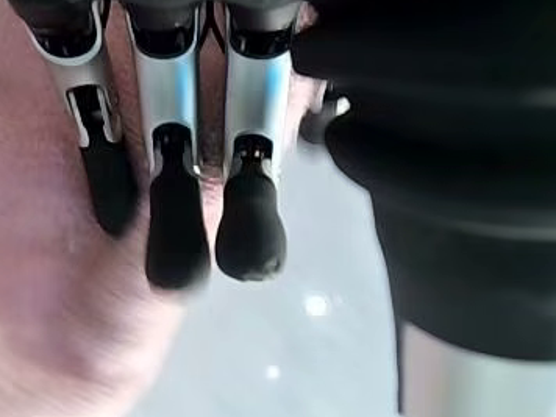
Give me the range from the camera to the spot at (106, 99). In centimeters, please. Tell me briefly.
Relative to the camera, the spot at (106, 99) sits at a depth of 13.0 centimeters.
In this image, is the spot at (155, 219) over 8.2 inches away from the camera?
no
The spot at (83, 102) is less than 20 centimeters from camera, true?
yes
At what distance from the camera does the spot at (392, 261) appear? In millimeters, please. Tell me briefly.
In this image, the depth of the spot at (392, 261) is roughly 81 millimeters.
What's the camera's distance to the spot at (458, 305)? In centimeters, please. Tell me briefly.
The depth of the spot at (458, 305) is 7.4 centimeters.
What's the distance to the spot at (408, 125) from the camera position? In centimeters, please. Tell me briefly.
In this image, the depth of the spot at (408, 125) is roughly 6.4 centimeters.
